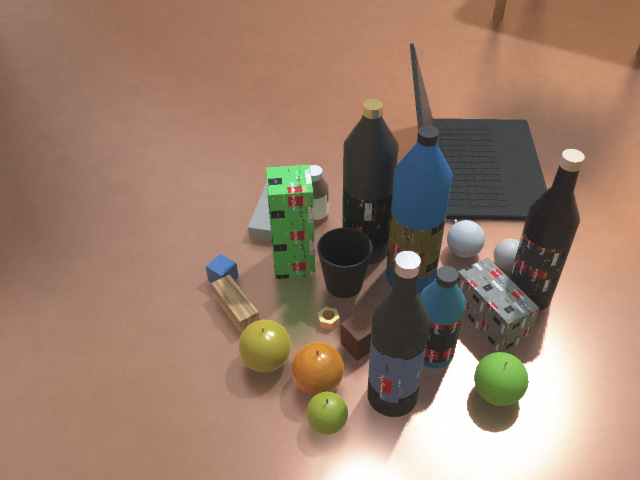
What distance separates the box near (496, 305) from the camera? A rough figure will do.
=> Roughly 104 cm
What distance separates the laptop near (484, 161) from the camera? A rough figure will do.
=> Roughly 139 cm
What distance separates the nut near (328, 313) from the camera? A rough figure will do.
=> Roughly 112 cm
What distance separates the spot at (633, 29) from the camera? A rough figure will do.
=> Roughly 179 cm
What distance separates the block near (234, 302) from the camera? A rough figure will do.
=> Roughly 111 cm
